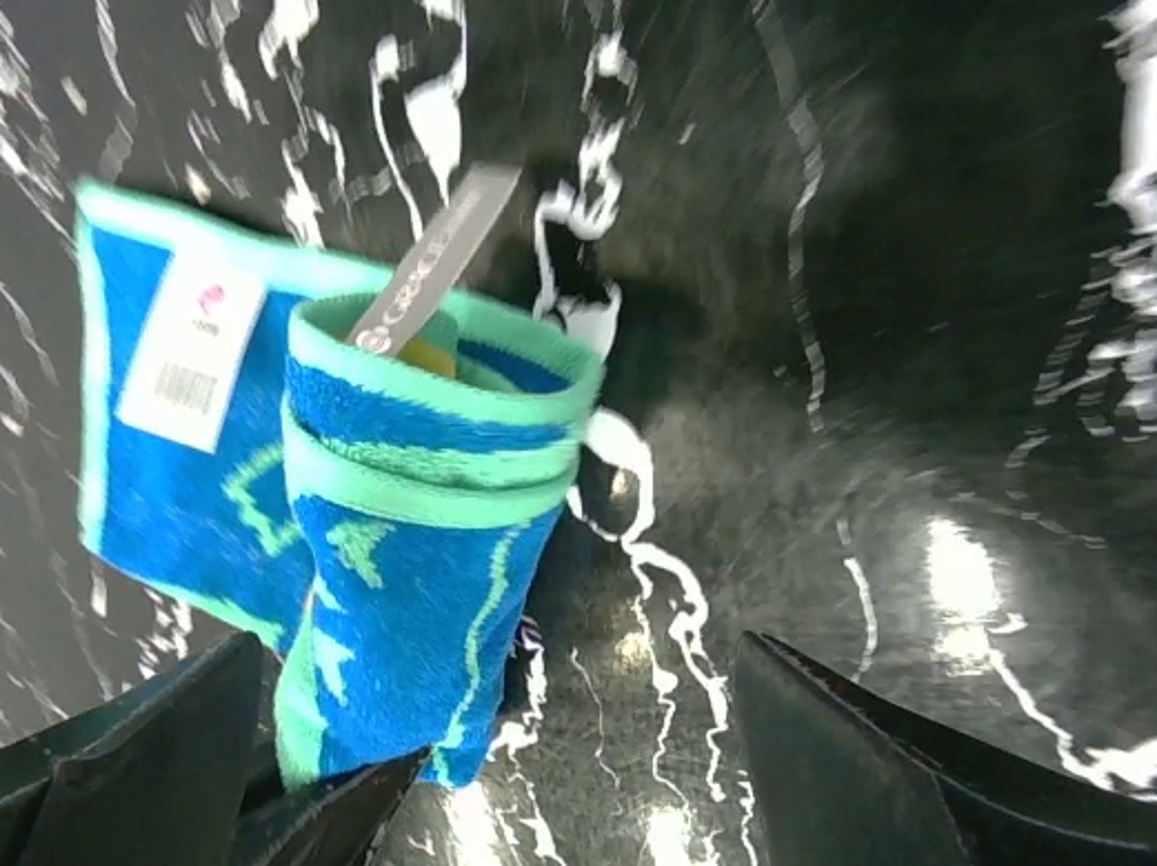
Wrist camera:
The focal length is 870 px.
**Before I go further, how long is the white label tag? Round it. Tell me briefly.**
6 cm end to end.

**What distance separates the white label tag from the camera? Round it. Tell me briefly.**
Roughly 25 cm from the viewpoint.

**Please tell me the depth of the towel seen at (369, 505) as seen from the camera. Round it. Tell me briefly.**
17 cm, roughly.

